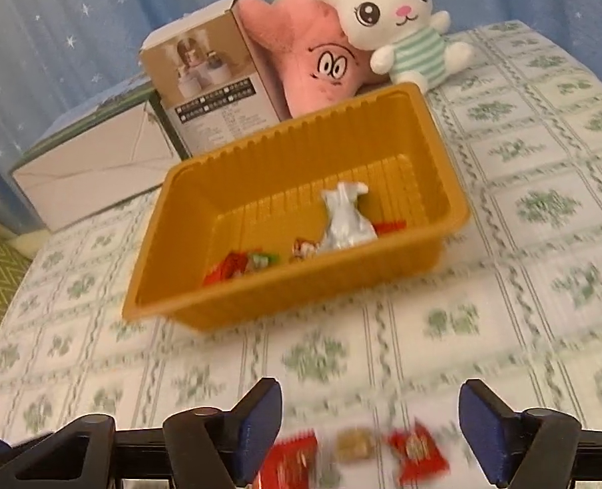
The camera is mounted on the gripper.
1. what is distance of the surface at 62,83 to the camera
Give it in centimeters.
101.8 centimeters
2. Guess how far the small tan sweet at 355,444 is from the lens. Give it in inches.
10.8 inches
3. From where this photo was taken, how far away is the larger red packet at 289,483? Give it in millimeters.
253 millimeters
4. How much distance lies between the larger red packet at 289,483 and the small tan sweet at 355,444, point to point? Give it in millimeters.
48 millimeters
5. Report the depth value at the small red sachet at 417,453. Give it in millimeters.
248 millimeters
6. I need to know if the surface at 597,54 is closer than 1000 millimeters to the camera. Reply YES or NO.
YES
